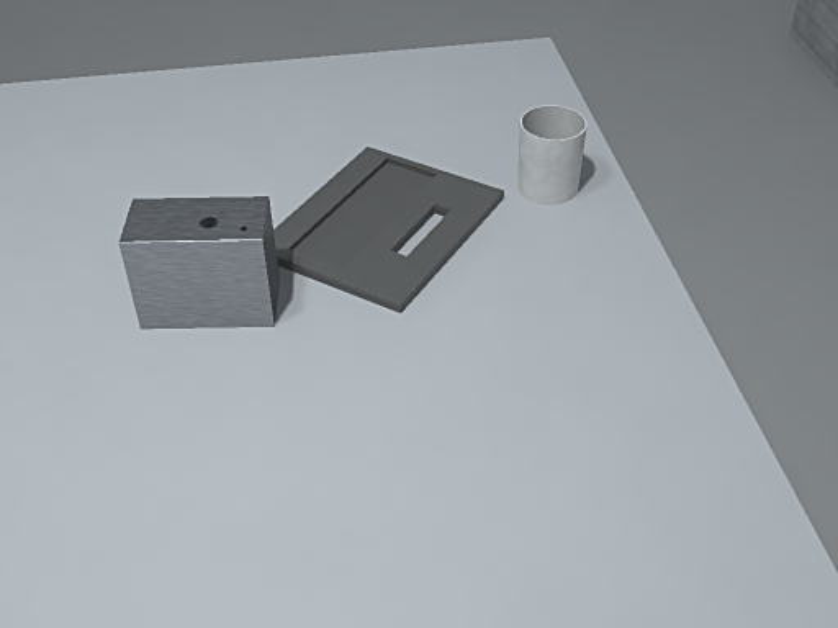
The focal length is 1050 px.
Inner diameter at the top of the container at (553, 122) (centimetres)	4.6
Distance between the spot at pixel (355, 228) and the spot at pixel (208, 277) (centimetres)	14.0
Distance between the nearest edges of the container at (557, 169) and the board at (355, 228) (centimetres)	1.5
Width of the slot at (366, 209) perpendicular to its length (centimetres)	4.6
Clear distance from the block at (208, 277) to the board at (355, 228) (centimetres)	1.3
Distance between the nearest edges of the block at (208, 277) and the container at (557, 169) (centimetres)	20.0
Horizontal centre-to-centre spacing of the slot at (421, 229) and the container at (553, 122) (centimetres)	11.6
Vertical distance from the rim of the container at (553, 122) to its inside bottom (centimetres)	5.4
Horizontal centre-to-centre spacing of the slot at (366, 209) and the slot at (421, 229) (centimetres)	4.7
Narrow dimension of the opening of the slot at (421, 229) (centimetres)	1.4
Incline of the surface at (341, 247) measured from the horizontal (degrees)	0
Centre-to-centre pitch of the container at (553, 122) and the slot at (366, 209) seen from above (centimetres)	14.4
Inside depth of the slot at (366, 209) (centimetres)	0.5
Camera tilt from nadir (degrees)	48
